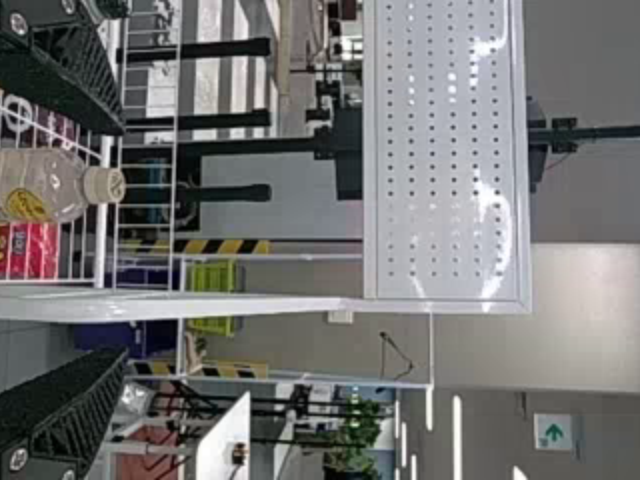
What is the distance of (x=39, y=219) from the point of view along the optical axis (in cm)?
34.4

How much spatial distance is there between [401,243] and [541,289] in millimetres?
1865

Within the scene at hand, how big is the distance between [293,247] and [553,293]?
1269 millimetres

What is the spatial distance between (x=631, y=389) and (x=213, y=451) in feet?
6.16

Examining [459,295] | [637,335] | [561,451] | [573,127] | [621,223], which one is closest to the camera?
[459,295]

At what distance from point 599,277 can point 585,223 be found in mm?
727

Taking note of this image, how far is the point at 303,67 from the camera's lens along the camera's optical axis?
791.3cm

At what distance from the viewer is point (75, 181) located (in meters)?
0.34

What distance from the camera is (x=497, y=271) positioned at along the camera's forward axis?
51.1 cm

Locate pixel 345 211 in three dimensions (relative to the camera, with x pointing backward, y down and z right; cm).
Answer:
(-223.7, -14.9, 12.3)

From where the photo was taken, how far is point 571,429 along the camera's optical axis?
2909mm

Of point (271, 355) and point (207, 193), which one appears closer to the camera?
point (207, 193)

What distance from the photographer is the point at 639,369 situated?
80.25 inches

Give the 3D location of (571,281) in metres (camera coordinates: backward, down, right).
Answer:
(-2.107, 0.193, 1.181)

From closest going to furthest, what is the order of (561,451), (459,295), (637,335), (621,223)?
(459,295) → (637,335) → (621,223) → (561,451)

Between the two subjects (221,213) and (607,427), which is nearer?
(221,213)

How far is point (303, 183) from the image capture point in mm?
2269

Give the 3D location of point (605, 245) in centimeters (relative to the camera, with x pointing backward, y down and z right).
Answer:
(-211.7, 2.3, 134.4)

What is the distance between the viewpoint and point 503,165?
524 mm

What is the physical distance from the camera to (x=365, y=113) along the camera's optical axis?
542 millimetres

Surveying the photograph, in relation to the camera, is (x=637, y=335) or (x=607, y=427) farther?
(x=607, y=427)

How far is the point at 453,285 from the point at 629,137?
49.78 inches

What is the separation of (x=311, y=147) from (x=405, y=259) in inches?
40.60
